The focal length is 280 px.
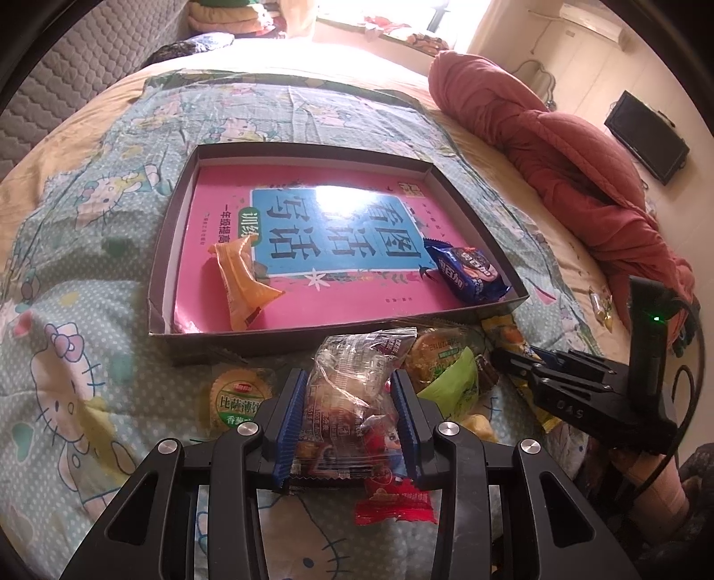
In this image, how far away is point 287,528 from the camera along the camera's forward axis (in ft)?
0.35

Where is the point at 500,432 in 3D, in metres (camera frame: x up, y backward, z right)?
(-0.097, -0.173, 0.114)

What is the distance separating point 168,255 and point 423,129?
563mm

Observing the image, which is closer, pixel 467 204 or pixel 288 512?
pixel 288 512

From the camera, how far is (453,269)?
0.723ft

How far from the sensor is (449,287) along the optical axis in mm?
237

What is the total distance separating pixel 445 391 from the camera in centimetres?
14.3

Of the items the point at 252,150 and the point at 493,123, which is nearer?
the point at 252,150

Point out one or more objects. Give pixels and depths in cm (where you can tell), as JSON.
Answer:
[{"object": "clear-wrapped snack", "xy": [357, 379]}, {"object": "pink book cover", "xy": [357, 285], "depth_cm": 20.9}, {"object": "dark blue biscuit packet", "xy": [469, 275], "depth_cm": 21.6}, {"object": "round yellow-green biscuit", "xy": [239, 394], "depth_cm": 12.5}, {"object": "shallow grey tray", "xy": [312, 332], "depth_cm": 14.8}, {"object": "orange packet", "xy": [240, 281], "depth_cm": 15.4}]

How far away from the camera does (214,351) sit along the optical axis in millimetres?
137

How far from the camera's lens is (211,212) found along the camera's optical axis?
210 mm

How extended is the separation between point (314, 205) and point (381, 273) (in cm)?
9.5

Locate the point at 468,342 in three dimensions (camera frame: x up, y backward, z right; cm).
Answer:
(-3.0, -21.4, 9.7)

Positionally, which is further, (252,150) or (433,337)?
(252,150)

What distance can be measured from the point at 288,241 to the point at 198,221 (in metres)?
0.08

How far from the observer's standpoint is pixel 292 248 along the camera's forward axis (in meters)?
0.21

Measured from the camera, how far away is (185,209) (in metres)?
0.20

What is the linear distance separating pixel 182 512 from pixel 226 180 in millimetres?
274
